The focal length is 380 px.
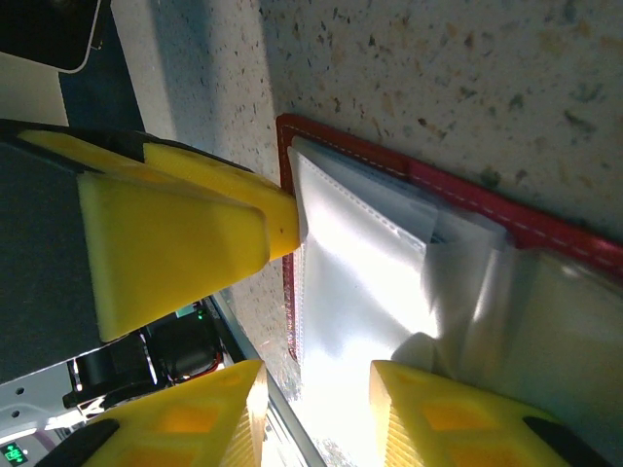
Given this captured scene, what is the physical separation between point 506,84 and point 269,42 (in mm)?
84

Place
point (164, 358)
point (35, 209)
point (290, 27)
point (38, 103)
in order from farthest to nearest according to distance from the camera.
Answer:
point (164, 358) → point (38, 103) → point (290, 27) → point (35, 209)

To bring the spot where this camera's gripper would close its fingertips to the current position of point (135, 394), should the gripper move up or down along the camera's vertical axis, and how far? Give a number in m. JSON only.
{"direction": "down", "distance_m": 0.116}

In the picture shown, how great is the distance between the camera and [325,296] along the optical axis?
0.123 meters

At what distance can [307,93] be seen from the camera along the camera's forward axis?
106mm

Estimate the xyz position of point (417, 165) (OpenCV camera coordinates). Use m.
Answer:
(0.021, -0.014, 0.075)

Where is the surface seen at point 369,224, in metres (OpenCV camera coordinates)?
(0.013, -0.003, 0.088)

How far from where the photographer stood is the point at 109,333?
0.077m

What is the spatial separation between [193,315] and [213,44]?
12.66 inches

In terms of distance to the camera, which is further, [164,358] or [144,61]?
[164,358]

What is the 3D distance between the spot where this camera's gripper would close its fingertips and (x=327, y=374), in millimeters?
61

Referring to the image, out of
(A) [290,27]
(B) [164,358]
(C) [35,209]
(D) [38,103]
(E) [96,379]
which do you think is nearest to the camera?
(C) [35,209]

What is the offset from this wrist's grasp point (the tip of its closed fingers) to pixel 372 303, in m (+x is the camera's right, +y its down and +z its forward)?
(0.014, -0.017, 0.007)

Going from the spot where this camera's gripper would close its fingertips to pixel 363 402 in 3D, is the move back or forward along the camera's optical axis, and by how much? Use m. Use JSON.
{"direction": "forward", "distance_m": 0.037}

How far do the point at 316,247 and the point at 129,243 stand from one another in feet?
0.180

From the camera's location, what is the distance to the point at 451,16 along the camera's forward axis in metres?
0.059

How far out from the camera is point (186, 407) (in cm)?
7.0

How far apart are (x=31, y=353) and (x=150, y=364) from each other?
0.330 m

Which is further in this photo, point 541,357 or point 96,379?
point 96,379

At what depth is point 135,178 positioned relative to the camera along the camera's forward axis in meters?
0.078

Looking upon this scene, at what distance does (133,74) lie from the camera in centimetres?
47.5

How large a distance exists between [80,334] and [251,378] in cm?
3.7

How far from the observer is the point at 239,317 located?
0.312 meters

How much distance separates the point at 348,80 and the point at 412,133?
0.076 ft

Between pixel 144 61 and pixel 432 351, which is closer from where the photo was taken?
pixel 432 351

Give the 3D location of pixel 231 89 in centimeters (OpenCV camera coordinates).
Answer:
(-3.5, -6.3, 16.1)

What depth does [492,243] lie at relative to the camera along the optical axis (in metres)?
0.062
